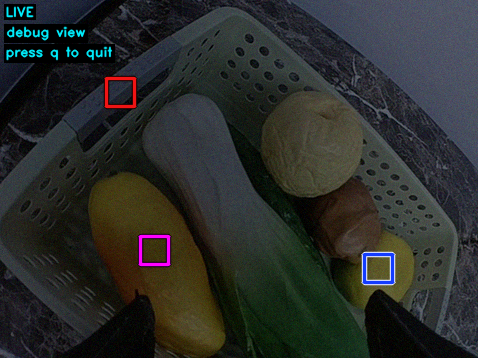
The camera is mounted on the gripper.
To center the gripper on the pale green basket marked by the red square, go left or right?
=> Left.
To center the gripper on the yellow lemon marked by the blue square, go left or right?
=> Right.
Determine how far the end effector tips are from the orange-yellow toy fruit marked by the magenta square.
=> 6.2cm.
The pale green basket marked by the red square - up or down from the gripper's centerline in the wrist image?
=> Up.
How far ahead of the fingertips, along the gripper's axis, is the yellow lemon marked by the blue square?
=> 8.8cm.
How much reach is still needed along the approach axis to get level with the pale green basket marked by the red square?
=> 6.9cm.
